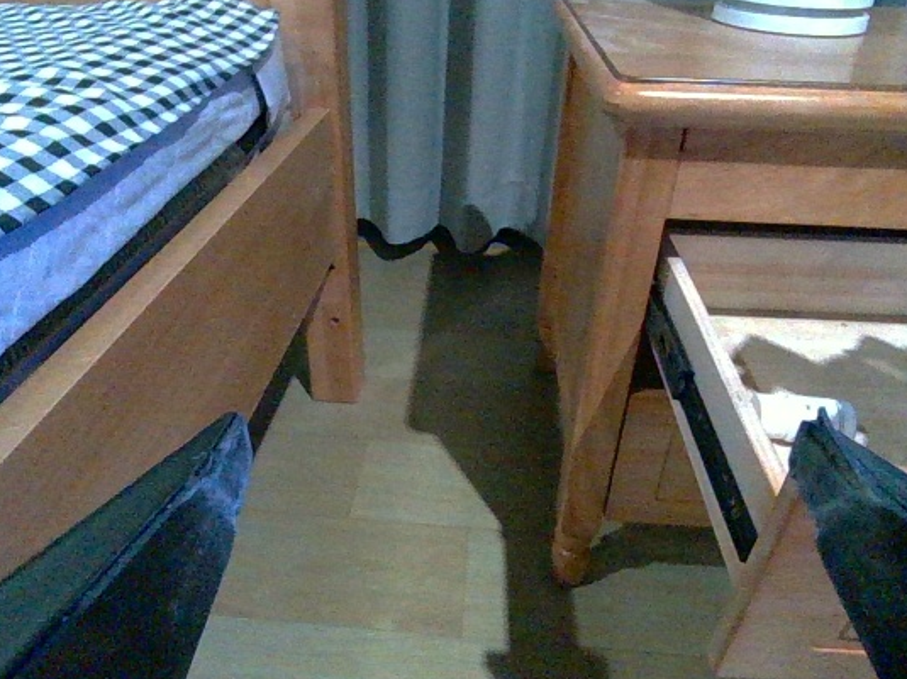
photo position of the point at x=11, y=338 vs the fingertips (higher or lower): higher
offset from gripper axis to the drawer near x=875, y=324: right by 27.4 cm, down by 16.9 cm
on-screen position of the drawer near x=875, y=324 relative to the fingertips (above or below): above
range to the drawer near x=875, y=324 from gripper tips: 44.3 cm
